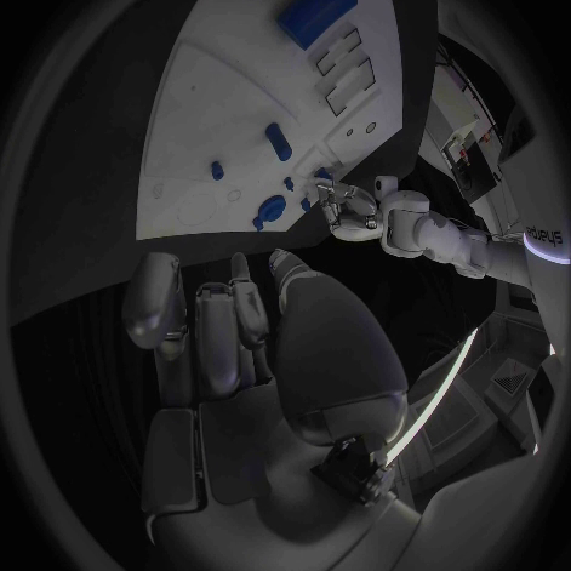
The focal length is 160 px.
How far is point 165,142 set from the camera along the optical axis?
101 mm

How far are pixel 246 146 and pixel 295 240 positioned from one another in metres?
0.468

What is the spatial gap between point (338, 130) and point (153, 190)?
10.59 inches

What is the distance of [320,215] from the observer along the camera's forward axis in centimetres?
51.7

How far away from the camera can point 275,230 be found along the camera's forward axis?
44.9 centimetres

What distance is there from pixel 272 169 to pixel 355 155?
0.192m

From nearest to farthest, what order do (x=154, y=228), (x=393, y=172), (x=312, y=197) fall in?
1. (x=154, y=228)
2. (x=312, y=197)
3. (x=393, y=172)

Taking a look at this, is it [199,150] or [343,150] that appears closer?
[199,150]

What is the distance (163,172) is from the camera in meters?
0.124

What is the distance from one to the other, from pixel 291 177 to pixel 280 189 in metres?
0.030

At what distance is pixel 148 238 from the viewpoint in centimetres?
19.5

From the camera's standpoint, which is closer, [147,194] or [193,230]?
[147,194]

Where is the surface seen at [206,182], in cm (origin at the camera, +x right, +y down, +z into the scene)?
(-10.5, -11.1, 18.6)

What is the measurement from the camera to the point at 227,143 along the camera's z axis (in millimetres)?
143

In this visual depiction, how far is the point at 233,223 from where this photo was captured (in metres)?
0.306

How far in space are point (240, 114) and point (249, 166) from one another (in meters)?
0.067

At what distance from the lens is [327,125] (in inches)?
7.55

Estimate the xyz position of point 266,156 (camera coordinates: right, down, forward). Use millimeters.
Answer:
(-25, -134, 186)

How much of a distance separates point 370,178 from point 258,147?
0.417 m

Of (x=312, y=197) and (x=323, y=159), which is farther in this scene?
(x=312, y=197)

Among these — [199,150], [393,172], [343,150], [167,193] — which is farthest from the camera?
[393,172]

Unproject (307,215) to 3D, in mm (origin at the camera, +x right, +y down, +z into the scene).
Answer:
(65, -168, 466)

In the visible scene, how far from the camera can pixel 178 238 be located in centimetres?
24.6
